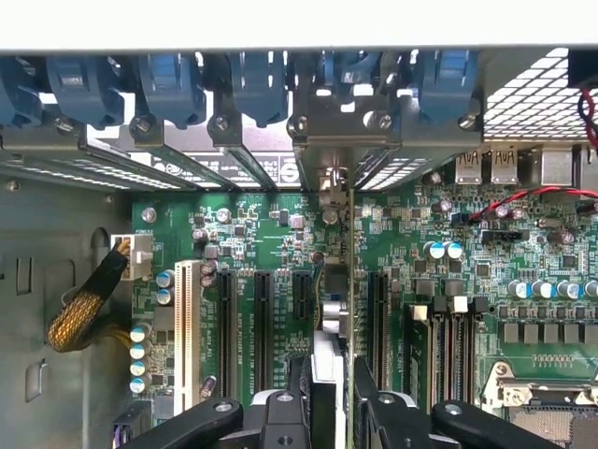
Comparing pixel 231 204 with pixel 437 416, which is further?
pixel 231 204

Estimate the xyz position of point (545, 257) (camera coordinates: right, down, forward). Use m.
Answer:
(0.134, 0.016, 0.198)

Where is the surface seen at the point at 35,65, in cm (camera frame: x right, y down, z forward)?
(-6.2, -3.9, 8.6)

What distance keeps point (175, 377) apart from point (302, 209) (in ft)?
0.367

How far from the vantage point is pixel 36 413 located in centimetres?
14.6

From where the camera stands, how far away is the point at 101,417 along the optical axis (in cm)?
18.7

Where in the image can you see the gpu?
(348, 281)

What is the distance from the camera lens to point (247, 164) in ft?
0.410

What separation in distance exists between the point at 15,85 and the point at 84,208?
102mm

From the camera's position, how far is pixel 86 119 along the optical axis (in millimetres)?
86

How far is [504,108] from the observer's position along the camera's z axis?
0.124 meters

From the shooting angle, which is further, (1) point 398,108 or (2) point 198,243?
(2) point 198,243

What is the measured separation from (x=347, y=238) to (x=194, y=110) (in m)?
0.129

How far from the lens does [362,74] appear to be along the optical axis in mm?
84

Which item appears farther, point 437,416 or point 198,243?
point 198,243

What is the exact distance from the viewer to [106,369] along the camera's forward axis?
0.628 feet

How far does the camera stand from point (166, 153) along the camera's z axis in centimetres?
10.7

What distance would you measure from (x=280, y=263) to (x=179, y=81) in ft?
0.444
